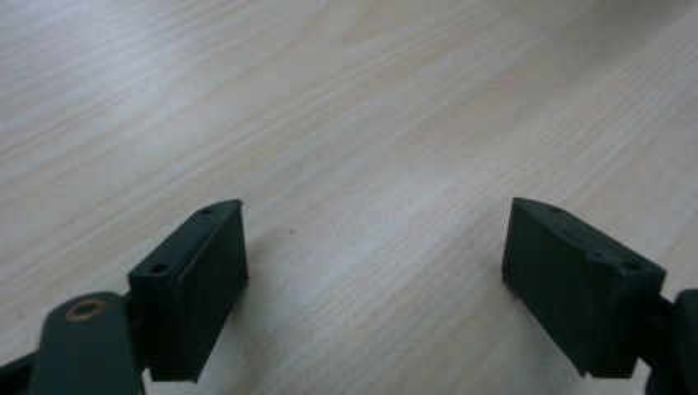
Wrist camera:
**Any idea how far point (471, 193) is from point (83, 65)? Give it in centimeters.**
17

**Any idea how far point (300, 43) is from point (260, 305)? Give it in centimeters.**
11

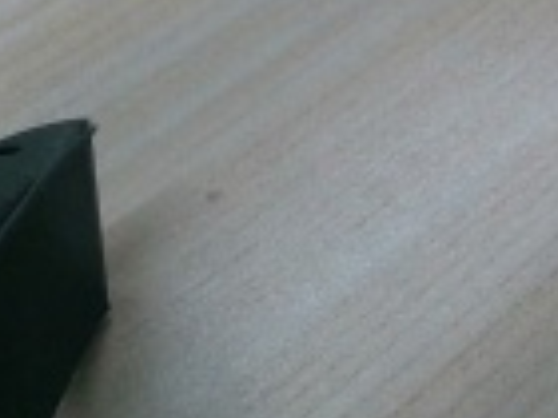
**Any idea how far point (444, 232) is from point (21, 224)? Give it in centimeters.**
6

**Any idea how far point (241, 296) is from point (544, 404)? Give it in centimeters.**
4

